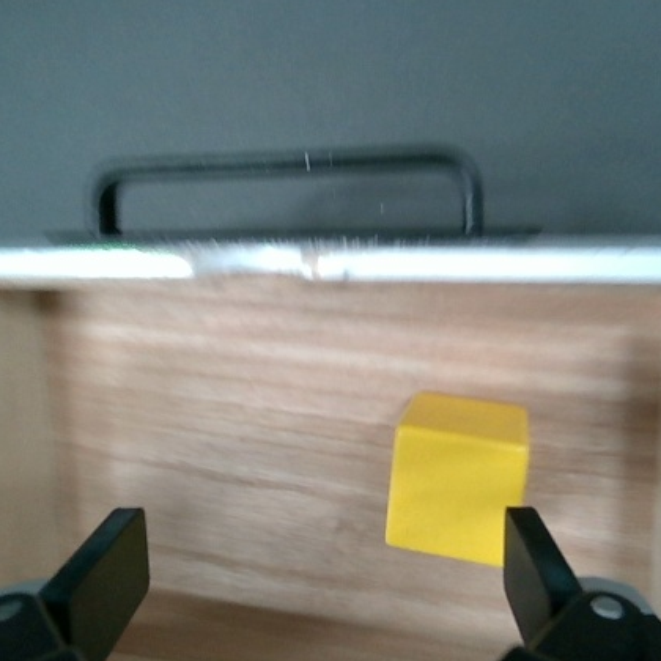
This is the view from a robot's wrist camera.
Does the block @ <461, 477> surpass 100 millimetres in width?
Nope.
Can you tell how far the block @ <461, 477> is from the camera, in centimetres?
Its depth is about 20.5 centimetres.
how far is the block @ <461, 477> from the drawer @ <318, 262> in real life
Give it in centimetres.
That's roughly 8.7 centimetres.
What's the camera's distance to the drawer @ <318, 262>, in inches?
I'd say 7.8 inches.
